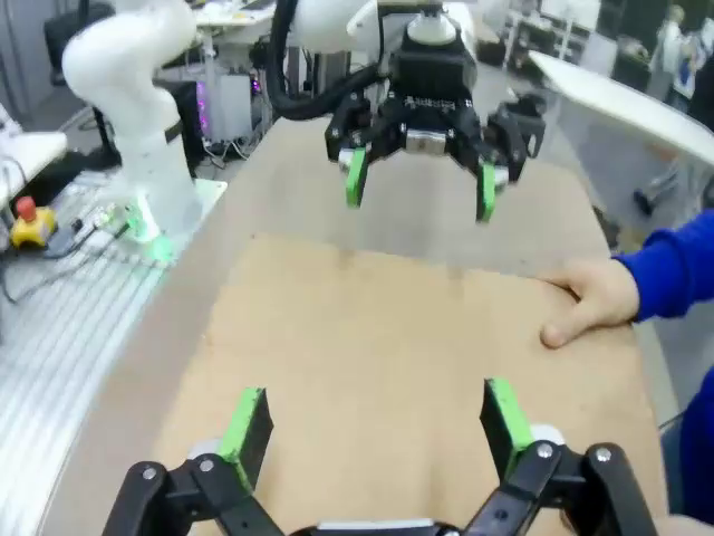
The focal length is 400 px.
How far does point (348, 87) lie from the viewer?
328mm

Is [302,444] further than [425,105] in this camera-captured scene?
No

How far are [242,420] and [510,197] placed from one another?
0.58 metres

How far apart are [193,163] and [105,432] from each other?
181.1cm

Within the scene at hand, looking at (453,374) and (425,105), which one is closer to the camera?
(453,374)

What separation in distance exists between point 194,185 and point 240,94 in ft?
4.89

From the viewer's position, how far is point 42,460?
1.186ft

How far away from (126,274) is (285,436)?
502 mm

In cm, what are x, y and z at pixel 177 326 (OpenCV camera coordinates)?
(-18.2, 4.7, 38.1)

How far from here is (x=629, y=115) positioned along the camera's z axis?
3.482 feet

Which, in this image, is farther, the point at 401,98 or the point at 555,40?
the point at 555,40

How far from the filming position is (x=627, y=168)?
9.044 feet

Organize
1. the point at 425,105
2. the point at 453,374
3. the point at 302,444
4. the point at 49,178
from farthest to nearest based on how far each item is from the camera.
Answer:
the point at 49,178, the point at 425,105, the point at 453,374, the point at 302,444

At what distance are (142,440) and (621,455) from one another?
1.128 feet

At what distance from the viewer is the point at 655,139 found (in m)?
1.03

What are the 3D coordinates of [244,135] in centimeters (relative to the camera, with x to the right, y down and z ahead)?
(-61.1, -78.1, 204.0)

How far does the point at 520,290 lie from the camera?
32.1 cm

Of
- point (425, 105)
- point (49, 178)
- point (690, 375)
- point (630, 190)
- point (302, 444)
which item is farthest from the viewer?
point (630, 190)

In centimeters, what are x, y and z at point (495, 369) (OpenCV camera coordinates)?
(9.7, 6.2, 26.7)

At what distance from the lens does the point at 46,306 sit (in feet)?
1.71

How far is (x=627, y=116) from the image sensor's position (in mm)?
1038

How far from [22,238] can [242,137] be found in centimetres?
163.7

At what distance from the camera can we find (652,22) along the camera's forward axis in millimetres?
3414
